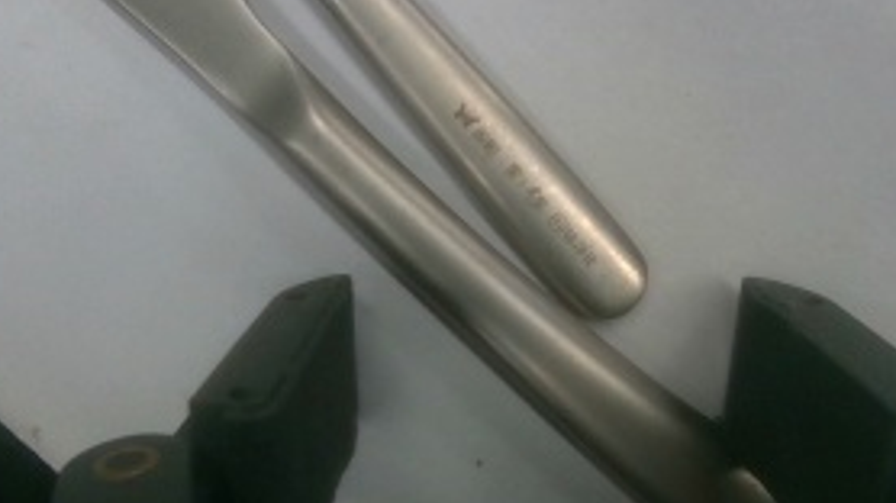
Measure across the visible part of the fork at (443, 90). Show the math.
Actual span ≈ 1.3 cm
Endpoints: (410, 121), (473, 65)
Span in the image = √((473 - 410)² + (121 - 65)²) = 84 px
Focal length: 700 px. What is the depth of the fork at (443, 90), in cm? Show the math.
Depth = focal length × actual span / span in the image = 700 × 1.3 / 84 = 10.8 cm
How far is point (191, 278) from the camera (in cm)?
10.8
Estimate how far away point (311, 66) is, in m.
0.11
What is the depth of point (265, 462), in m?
0.06
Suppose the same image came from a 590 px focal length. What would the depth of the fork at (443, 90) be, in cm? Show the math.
Depth = focal length × actual span / span in the image = 590 × 1.3 / 84 = 9.1 cm
